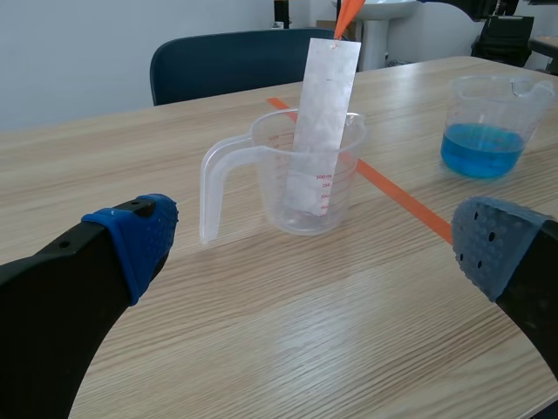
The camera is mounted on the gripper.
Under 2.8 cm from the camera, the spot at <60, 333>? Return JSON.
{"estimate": false}
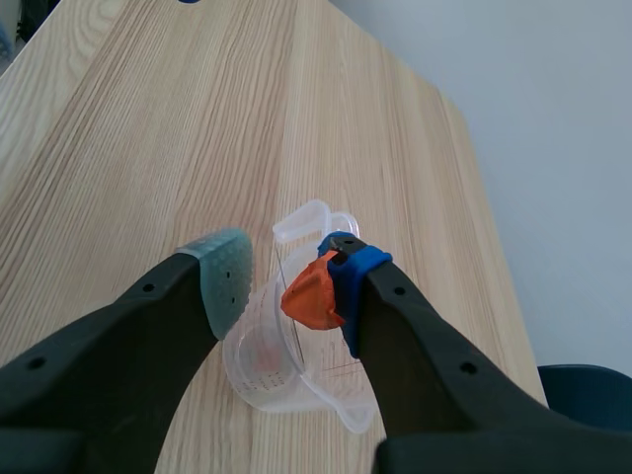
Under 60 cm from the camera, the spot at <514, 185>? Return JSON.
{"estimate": false}
